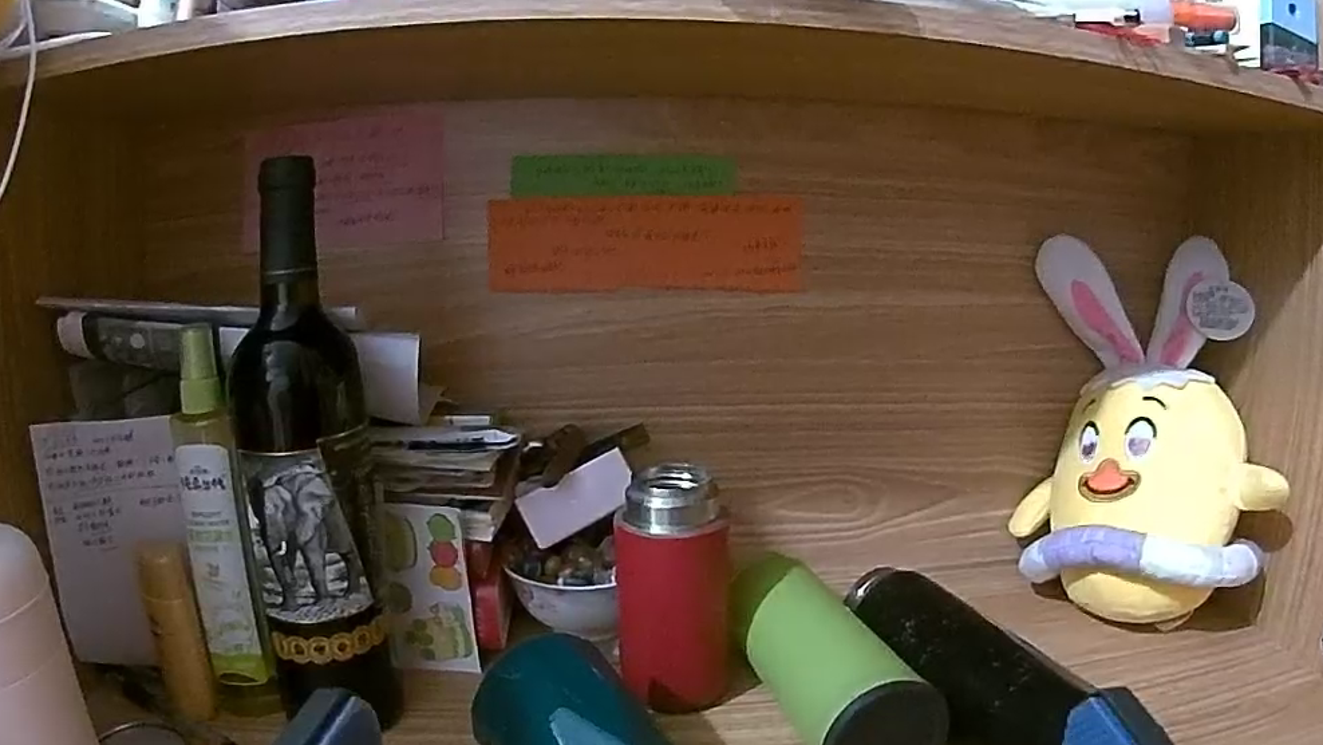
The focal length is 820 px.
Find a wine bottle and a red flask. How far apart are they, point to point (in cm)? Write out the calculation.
Wine bottle: pixel (296, 373), depth ≈ 34.2 cm
Red flask: pixel (668, 529), depth ≈ 40.7 cm
Offset in the image plane ≈ 18.5 cm
Depth offset = 40.7 − 34.2 = 6.5 cm
Distance = √(offset in the image plane² + depth offset²) = √(18.5² + 6.5²) = 19.6 cm
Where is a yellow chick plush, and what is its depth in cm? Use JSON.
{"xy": [1152, 481], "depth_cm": 47.6}
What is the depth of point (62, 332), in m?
0.342
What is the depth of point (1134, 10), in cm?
32.8
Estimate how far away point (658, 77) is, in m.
0.426
